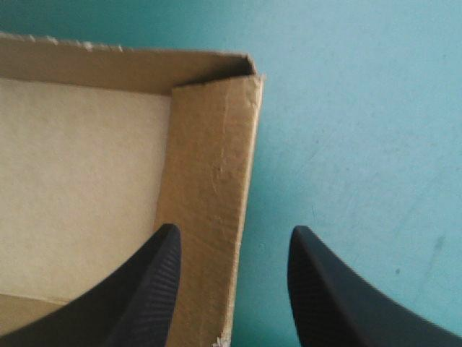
How far does the box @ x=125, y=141 sit from the gripper fingertips? Use centimetres. A rough figure will do. Number only.

18

